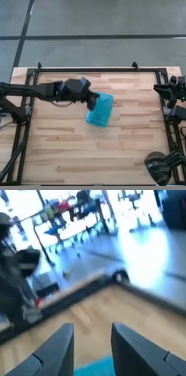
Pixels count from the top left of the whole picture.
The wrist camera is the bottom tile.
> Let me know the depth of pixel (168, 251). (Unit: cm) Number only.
320.8
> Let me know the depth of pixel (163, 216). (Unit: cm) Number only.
376.1
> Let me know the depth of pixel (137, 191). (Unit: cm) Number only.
442.6
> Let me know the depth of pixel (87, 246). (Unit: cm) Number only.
439.4
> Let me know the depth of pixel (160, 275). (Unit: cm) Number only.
272.7
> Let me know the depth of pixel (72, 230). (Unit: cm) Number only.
427.7
